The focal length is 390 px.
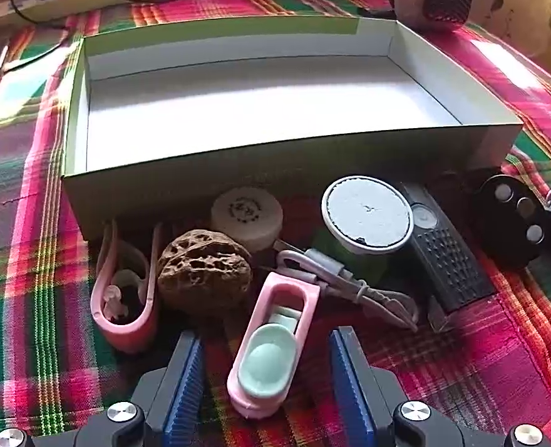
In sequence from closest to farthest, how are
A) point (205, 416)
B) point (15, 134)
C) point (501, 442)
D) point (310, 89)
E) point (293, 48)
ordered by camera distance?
1. point (501, 442)
2. point (205, 416)
3. point (15, 134)
4. point (310, 89)
5. point (293, 48)

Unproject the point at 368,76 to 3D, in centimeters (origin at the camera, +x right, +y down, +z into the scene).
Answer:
(6.9, -11.0, 26.7)

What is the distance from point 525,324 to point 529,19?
0.776 m

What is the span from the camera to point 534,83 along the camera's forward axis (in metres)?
0.347

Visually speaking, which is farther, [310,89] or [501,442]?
[310,89]

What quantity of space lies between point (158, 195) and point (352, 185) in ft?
0.240

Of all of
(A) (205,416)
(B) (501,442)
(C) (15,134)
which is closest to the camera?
(B) (501,442)

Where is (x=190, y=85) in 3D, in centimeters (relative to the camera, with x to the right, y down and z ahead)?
(-5.4, -8.8, 23.2)

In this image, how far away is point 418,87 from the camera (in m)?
0.267

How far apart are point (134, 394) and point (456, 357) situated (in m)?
0.115

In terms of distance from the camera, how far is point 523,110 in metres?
0.284

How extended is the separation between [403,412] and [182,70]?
0.792 feet

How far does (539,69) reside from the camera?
1.295ft

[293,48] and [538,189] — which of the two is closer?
[538,189]

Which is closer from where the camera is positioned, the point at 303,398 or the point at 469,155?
the point at 303,398

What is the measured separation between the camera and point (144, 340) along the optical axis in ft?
0.380

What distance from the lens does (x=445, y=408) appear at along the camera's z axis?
0.382 feet

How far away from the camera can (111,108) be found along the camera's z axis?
0.688ft

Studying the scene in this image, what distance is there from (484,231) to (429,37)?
11.98 inches

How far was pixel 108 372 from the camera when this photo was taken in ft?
0.376

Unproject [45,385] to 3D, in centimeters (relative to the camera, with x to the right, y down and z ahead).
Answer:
(-7.9, 5.5, 10.7)

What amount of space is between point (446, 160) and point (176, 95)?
0.527 ft

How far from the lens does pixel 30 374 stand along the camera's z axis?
0.109 meters
